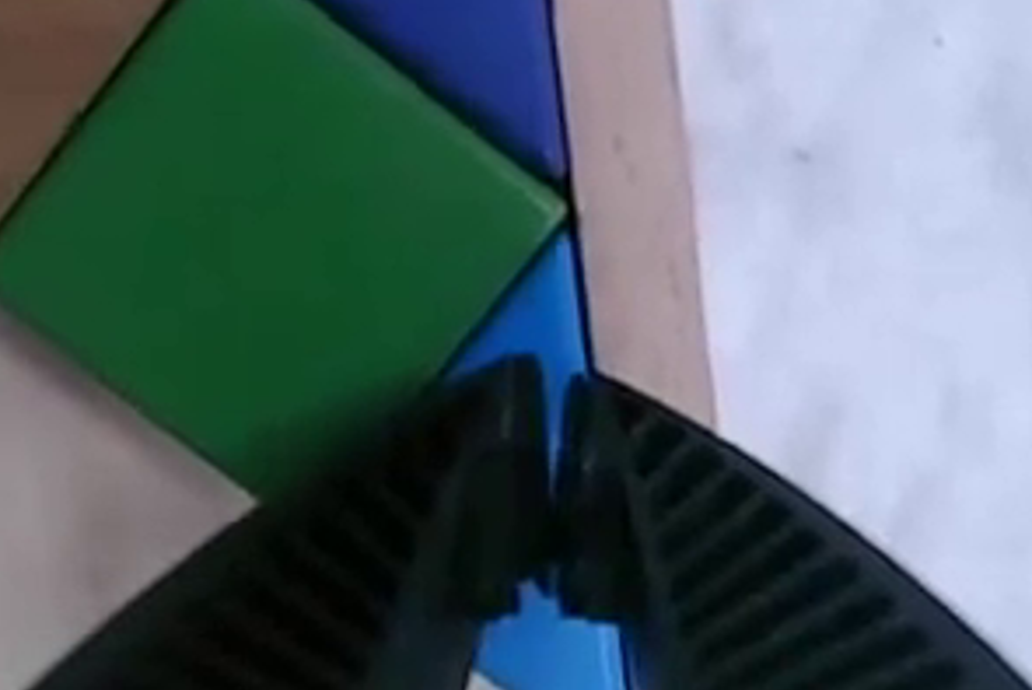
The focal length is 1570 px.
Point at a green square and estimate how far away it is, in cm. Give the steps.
Pixel: (271, 236)
Endpoints: (97, 106), (436, 371)
Size in the image = √((436 − 97)² + (371 − 106)²) = 430 px
Actual size ≈ 3.6 cm
Distance = focal length × actual size ÷ size in the image = 1570 × 3.6 ÷ 430 = 13.1 cm
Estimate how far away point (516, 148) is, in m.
0.134
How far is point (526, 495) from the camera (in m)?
0.123
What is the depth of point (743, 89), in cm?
14.3
